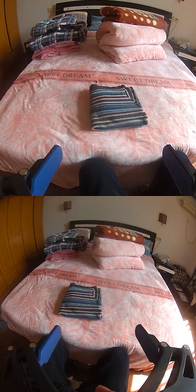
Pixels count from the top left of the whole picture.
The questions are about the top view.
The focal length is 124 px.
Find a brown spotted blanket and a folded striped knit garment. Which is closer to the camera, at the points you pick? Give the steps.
Brown spotted blanket: at (135, 17), depth ≈ 75.0 cm
Folded striped knit garment: at (116, 107), depth ≈ 56.3 cm
Compare the depths: 56.3 < 75.0
Answer: folded striped knit garment
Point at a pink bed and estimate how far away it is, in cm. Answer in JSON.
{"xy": [31, 111], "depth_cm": 57.0}
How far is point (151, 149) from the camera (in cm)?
49.7
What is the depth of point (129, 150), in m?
0.485
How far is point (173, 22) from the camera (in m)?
1.566
